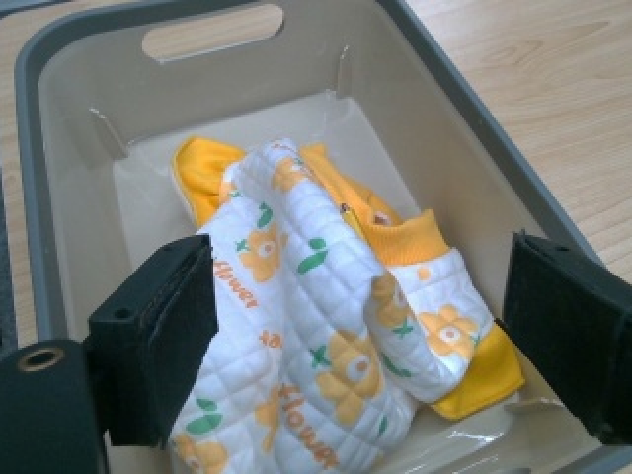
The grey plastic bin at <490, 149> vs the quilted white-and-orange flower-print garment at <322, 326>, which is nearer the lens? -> It's the quilted white-and-orange flower-print garment.
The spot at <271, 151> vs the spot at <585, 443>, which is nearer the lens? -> It's the spot at <585, 443>.
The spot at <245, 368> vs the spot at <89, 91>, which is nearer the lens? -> It's the spot at <245, 368>.
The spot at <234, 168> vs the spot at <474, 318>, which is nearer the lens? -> It's the spot at <474, 318>.
